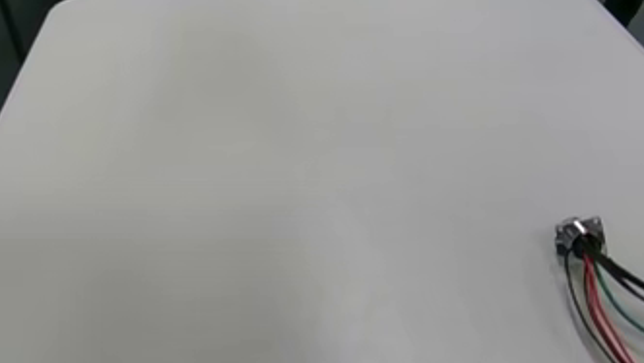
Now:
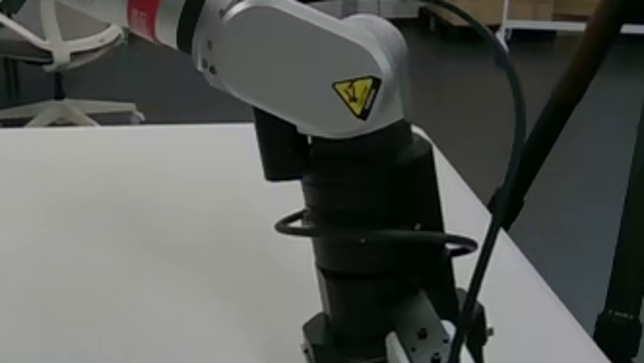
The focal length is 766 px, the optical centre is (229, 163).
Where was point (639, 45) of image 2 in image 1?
out of view
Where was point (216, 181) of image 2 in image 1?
[324, 19]
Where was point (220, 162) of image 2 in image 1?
out of view
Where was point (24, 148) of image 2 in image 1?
[127, 9]
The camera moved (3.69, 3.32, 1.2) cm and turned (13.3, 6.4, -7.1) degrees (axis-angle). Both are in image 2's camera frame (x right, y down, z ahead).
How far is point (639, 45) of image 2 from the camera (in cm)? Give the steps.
In image 1: out of view, so can't triangulate
Estimated depth ≈ 497.7 cm
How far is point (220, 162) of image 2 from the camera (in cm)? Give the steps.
In image 1: out of view, so can't triangulate
Estimated depth ≈ 106.8 cm
